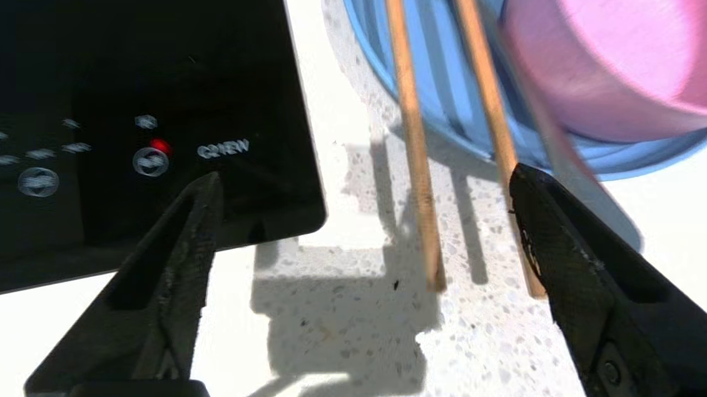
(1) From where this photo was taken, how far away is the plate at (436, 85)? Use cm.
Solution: 19.1 cm
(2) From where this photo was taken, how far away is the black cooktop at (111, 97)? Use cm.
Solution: 18.1 cm
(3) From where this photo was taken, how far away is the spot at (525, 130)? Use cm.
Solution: 18.5 cm
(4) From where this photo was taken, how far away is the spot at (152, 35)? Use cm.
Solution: 19.2 cm
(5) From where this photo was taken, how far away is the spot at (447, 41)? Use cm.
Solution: 19.6 cm
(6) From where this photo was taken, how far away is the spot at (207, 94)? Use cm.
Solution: 18.6 cm
